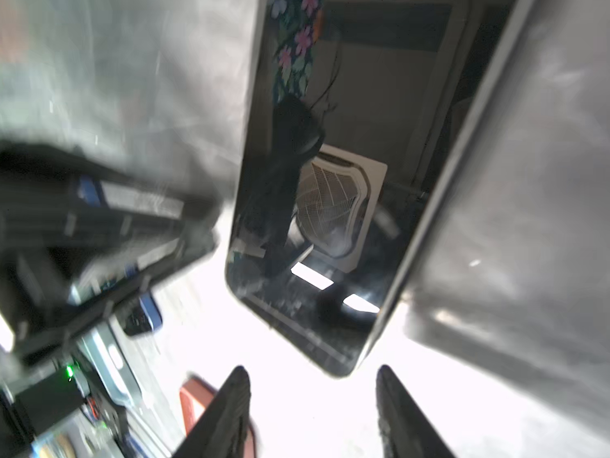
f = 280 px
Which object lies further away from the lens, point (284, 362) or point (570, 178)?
point (284, 362)
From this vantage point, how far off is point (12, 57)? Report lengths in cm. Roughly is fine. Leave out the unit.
23
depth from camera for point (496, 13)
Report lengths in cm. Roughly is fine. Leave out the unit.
6
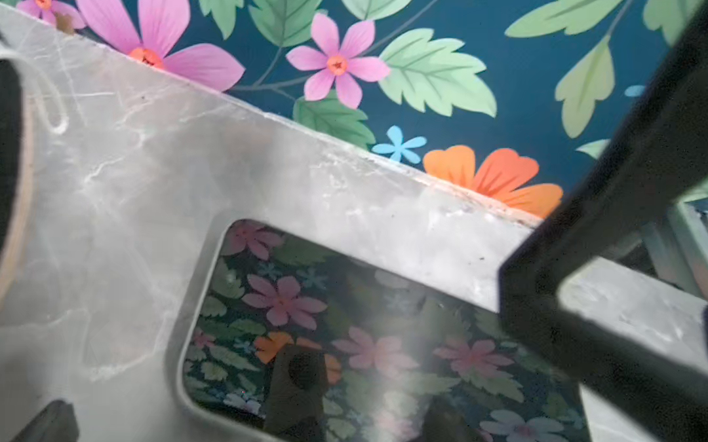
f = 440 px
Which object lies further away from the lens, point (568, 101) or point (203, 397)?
point (568, 101)
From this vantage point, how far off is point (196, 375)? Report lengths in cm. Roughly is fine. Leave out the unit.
13
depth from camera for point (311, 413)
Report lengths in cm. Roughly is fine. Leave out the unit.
14
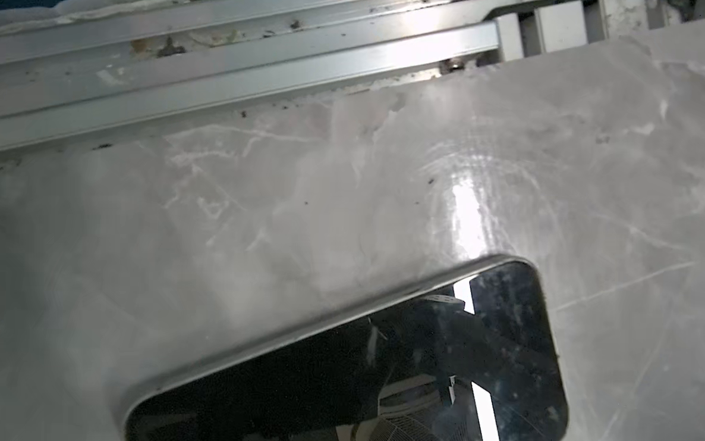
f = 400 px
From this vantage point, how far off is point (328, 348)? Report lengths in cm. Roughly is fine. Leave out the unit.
13
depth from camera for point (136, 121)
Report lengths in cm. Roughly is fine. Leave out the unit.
15
